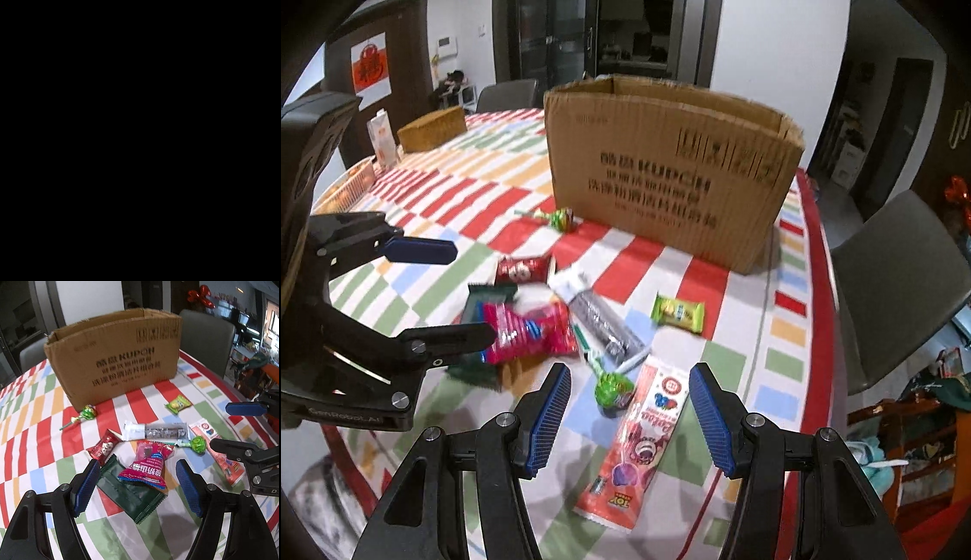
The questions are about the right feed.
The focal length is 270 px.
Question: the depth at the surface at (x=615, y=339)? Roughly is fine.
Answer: roughly 0.19 meters

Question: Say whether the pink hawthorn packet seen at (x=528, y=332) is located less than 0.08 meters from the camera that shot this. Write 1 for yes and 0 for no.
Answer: 0

